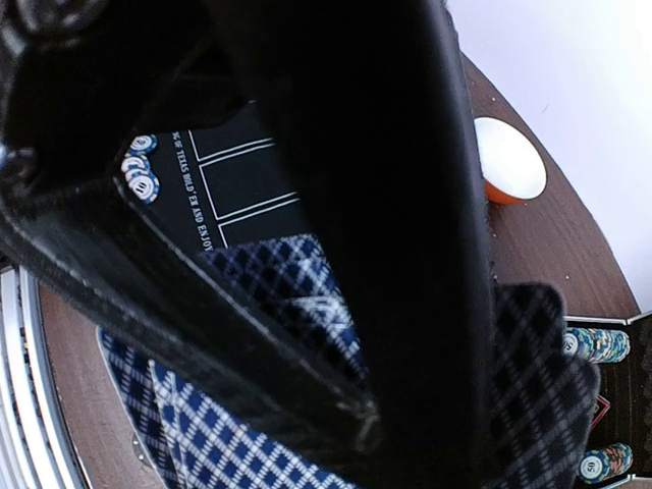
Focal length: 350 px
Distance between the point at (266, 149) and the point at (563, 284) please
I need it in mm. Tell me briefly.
distance from the point at (266, 149) to the point at (563, 284) is roughly 394 millimetres

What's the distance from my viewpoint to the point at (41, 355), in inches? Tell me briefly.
The camera is separated from the point at (41, 355) by 9.2 inches.

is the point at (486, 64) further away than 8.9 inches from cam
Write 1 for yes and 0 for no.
1

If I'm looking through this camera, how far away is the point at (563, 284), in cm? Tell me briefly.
From the lens, the point at (563, 284) is about 36.3 centimetres away.

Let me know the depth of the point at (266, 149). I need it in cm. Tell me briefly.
The distance from the camera to the point at (266, 149) is 36.4 centimetres.

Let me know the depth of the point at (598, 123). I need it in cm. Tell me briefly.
The point at (598, 123) appears at a camera distance of 37.8 centimetres.

